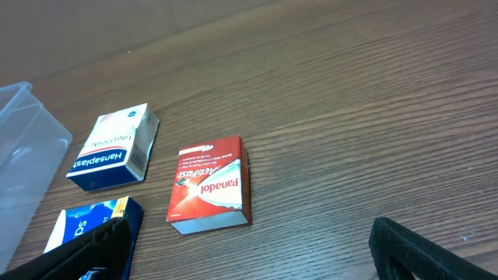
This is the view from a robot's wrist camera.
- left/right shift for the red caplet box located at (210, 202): left 3.2 centimetres
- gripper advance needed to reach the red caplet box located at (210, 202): 10.4 centimetres
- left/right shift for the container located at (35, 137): left 27.9 centimetres
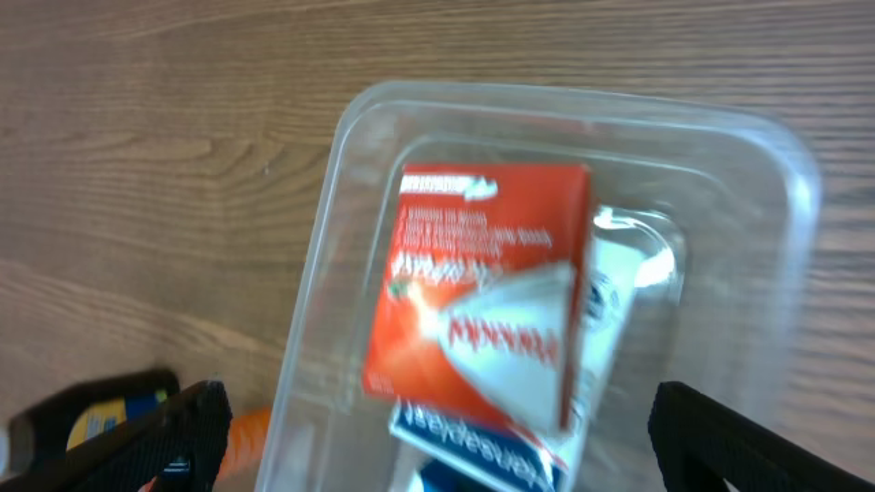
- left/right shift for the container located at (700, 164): right 11.7 centimetres
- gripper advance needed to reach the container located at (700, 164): 12.0 centimetres
